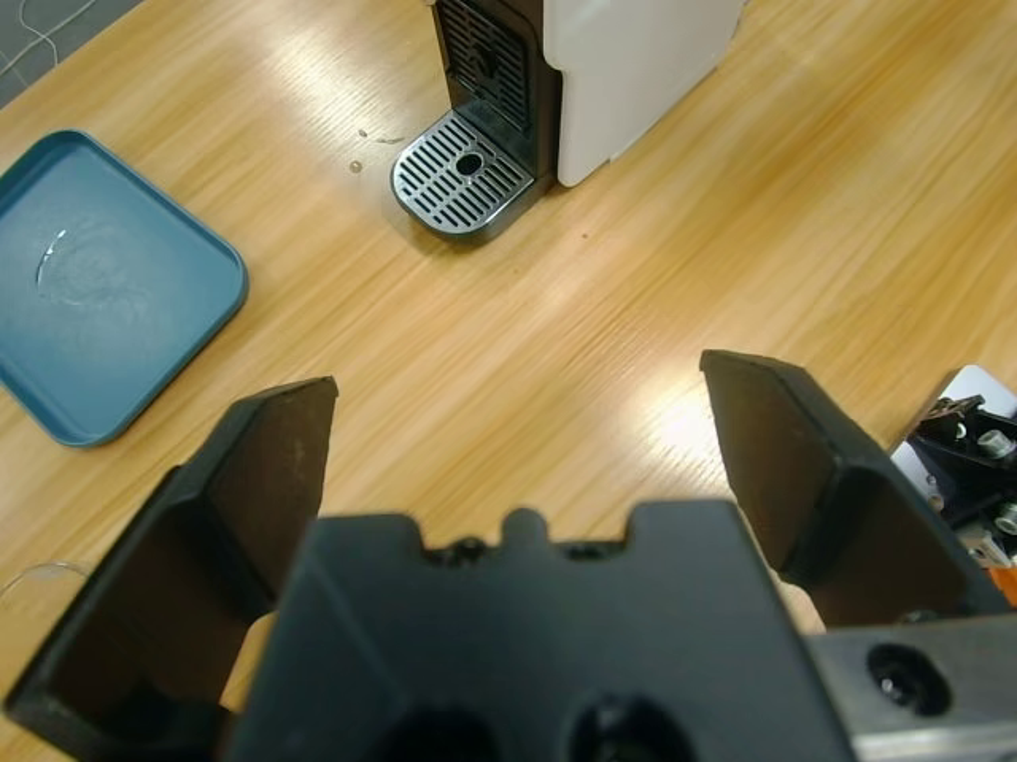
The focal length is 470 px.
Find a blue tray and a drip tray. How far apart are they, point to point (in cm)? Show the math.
Blue tray: at (118, 284), depth: about 33.4 cm
Drip tray: at (456, 181), depth: about 32.0 cm
Offset in the image plane: about 25.4 cm
Depth offset = 33.4 - 32.0 = 1.4 cm
Total distance = sqrt(offset in the image plane^2 + depth offset^2) = sqrt(25.4^2 + 1.4^2) = 25.4 cm
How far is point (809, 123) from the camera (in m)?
0.35
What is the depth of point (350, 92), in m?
0.37
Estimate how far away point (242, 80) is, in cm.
37.5
